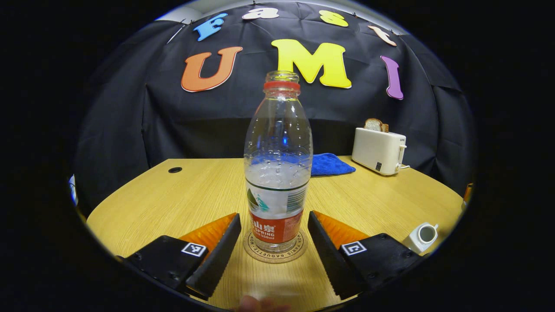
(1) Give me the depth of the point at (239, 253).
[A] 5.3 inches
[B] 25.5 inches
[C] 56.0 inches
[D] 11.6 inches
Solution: [A]
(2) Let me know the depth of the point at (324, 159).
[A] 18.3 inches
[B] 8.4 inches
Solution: [A]
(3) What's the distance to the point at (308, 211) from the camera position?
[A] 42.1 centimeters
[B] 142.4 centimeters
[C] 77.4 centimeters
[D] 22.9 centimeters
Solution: [D]
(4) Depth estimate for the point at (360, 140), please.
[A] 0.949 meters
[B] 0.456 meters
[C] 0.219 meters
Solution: [B]
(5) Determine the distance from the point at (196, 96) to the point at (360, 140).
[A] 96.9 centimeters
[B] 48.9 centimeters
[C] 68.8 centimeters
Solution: [C]
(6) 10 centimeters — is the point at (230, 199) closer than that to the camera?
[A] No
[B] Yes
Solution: [A]
